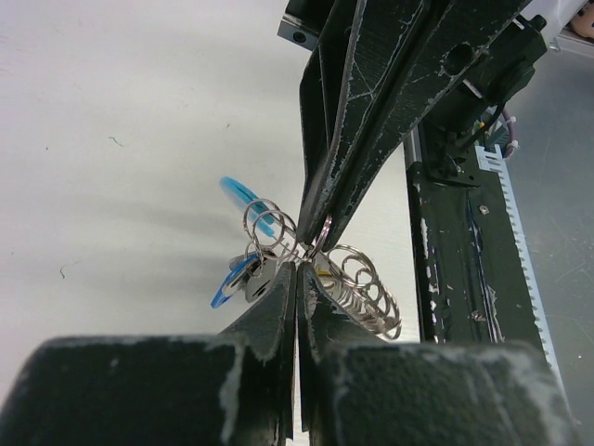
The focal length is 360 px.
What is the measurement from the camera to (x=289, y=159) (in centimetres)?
38.4

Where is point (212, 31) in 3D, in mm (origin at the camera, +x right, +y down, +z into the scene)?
(-114, -240, 451)

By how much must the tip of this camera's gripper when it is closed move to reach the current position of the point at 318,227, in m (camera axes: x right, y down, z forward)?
(0.008, -0.017, -0.016)

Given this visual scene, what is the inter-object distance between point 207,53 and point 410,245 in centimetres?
32.4

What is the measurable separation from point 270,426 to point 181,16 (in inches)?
19.96

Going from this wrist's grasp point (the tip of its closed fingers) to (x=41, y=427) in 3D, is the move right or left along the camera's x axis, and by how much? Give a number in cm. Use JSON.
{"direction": "left", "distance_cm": 1.9}

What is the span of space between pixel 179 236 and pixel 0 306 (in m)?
0.14

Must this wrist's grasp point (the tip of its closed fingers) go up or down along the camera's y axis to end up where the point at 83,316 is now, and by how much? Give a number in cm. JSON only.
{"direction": "down", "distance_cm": 5.2}

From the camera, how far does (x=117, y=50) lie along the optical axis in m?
0.40

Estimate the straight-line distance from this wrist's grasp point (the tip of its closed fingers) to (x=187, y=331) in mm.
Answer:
173

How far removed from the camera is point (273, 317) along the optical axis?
0.09m

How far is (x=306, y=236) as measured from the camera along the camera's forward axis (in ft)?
0.44

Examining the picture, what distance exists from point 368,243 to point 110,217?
0.778ft

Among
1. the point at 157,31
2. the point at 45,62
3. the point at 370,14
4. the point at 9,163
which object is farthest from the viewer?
the point at 157,31

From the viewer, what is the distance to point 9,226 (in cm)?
28.8

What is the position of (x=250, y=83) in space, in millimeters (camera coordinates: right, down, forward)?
(-61, -163, 423)

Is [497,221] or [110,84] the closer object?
[110,84]

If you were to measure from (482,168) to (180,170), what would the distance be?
1.148ft

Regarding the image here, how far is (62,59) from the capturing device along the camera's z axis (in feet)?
1.24

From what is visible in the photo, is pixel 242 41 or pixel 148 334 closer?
pixel 148 334

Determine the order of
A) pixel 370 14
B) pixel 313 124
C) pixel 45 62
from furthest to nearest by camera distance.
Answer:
pixel 45 62, pixel 313 124, pixel 370 14

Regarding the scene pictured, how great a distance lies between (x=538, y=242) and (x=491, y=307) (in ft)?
0.39

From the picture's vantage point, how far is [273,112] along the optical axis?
0.41m

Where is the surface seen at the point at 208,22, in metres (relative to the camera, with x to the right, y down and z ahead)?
(-0.120, -0.253, 0.456)

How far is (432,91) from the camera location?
11.2cm

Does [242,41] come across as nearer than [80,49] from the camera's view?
No

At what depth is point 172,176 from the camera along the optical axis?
0.34 meters
